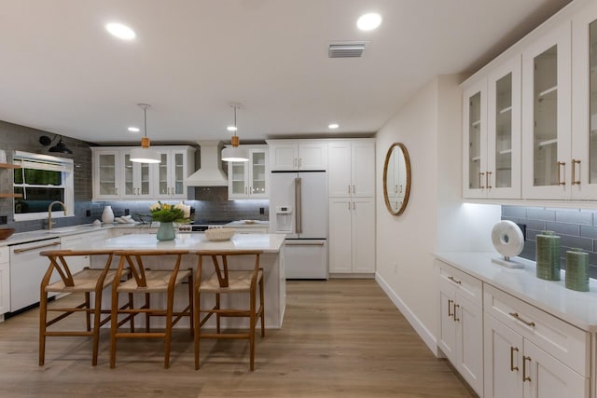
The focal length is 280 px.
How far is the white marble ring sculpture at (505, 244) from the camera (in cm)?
203.7
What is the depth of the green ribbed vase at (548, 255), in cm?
170.9
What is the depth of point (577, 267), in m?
1.526
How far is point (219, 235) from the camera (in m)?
3.122
